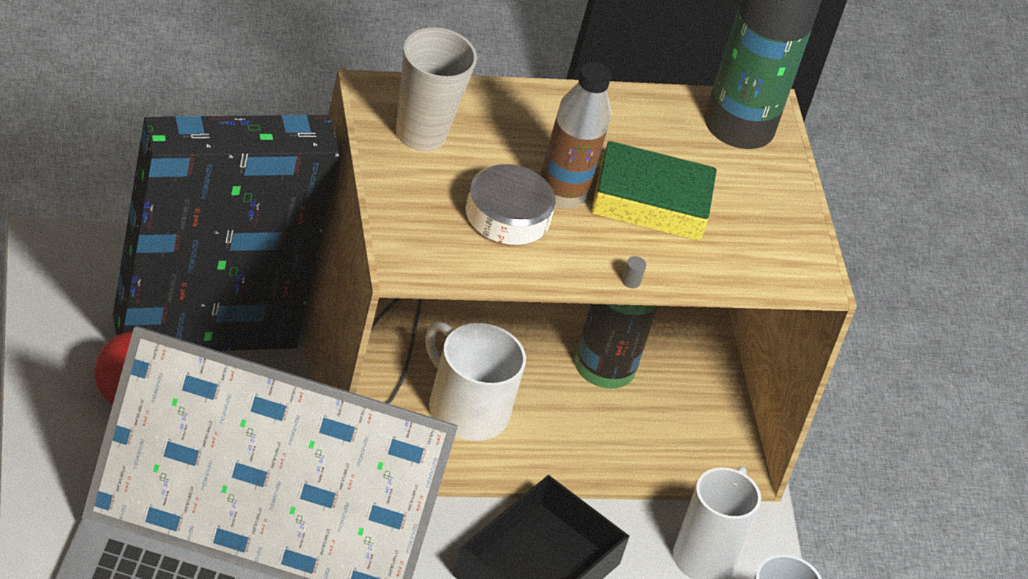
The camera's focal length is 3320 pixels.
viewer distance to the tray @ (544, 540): 339 cm
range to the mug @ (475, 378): 351 cm
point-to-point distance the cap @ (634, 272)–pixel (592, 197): 13 cm
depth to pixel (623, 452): 349 cm
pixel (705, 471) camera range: 349 cm
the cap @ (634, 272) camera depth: 322 cm
